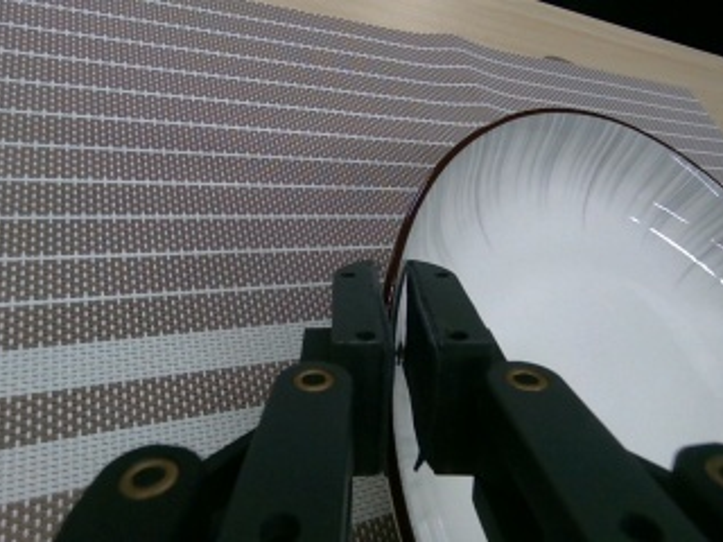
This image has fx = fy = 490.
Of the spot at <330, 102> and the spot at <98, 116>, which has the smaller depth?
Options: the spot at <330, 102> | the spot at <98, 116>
the spot at <98, 116>
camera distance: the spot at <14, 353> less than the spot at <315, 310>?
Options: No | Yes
Yes
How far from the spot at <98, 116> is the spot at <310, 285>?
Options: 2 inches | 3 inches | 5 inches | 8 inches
3 inches
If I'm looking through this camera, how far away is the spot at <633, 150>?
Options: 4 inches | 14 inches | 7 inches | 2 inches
7 inches
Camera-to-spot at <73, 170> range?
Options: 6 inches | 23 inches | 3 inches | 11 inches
6 inches
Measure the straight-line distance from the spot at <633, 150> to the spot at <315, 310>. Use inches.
5 inches
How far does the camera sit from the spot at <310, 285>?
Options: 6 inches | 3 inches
6 inches
